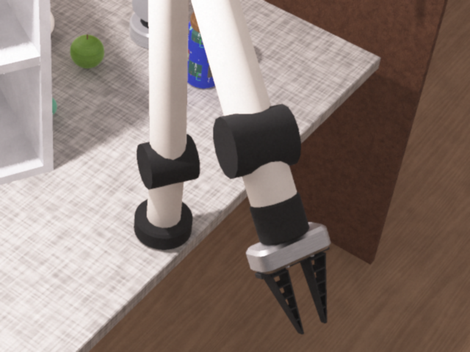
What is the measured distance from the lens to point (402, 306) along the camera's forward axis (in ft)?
9.455

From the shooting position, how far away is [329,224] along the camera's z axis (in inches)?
117.32

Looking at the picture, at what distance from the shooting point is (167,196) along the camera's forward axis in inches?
68.45

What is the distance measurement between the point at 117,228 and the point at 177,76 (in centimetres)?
33.5

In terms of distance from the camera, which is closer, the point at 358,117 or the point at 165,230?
the point at 165,230

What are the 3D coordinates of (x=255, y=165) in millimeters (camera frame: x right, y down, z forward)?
(23, -12, 1248)

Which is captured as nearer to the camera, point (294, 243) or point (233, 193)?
point (294, 243)

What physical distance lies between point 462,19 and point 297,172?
118.2 centimetres

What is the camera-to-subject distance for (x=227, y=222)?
119.35 inches

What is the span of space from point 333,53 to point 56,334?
2.810 feet

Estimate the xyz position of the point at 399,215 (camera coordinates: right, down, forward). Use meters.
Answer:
(0.458, 0.109, 3.116)

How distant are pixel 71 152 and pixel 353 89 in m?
0.574

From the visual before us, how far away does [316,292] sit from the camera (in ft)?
4.308

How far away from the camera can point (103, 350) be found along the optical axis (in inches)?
106.05

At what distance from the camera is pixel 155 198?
1.749 m

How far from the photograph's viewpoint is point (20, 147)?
1910 mm

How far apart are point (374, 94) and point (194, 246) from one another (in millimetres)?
935

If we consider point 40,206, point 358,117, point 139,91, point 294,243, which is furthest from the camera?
point 358,117

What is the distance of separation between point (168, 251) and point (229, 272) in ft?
3.664

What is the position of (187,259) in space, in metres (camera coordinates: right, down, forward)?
(-0.123, 0.219, 2.923)

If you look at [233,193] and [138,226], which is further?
[233,193]

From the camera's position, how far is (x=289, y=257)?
1275 mm

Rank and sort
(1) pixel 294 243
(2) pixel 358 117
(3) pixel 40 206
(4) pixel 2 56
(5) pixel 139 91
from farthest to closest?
1. (2) pixel 358 117
2. (5) pixel 139 91
3. (3) pixel 40 206
4. (4) pixel 2 56
5. (1) pixel 294 243
